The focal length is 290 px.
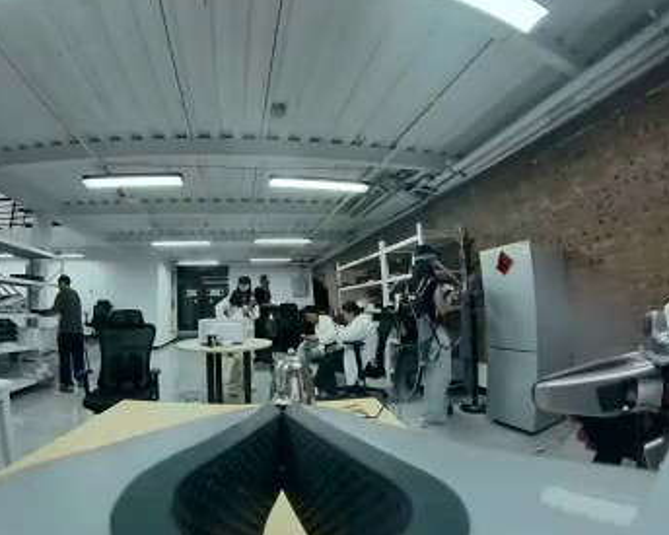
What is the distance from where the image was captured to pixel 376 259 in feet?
15.648

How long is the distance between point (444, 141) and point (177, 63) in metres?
2.816

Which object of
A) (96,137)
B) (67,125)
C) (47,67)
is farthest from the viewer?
(96,137)

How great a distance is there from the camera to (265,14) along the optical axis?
1446 millimetres

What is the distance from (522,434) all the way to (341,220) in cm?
397.0

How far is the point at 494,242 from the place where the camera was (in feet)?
10.326

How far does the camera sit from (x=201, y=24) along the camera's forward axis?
4.620 feet

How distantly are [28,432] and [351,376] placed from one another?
10.543 feet

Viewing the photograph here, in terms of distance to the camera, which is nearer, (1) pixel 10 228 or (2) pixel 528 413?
(2) pixel 528 413

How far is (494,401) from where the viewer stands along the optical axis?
7.684 ft

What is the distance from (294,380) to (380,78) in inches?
92.39

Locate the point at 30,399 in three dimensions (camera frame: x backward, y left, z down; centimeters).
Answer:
(-208.7, 340.7, 158.4)

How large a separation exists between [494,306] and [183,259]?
15.213 feet

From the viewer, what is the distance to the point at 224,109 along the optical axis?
7.609 feet

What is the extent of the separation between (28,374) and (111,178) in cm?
269.1

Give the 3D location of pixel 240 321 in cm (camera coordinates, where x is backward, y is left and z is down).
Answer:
(-277.3, 92.3, 54.7)

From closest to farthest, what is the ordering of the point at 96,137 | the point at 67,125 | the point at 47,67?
1. the point at 47,67
2. the point at 67,125
3. the point at 96,137

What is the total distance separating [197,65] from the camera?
68.59 inches

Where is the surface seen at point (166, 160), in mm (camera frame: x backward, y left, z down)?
(-2962, 1934, -1287)

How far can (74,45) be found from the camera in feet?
3.937

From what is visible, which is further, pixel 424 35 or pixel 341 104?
pixel 341 104

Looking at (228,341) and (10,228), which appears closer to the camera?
(228,341)

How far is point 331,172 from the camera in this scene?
388.4 centimetres
